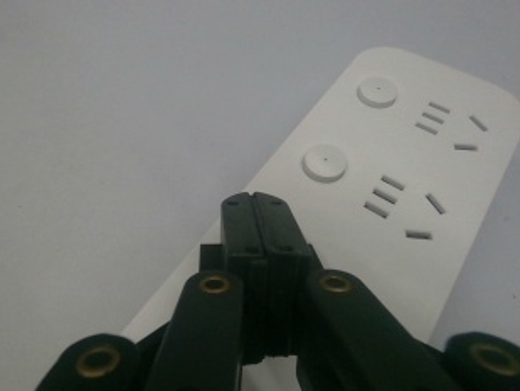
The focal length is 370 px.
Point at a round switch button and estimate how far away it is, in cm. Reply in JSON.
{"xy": [377, 93], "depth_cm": 13.8}
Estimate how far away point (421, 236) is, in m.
0.11
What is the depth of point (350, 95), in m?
0.14
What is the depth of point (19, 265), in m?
0.14
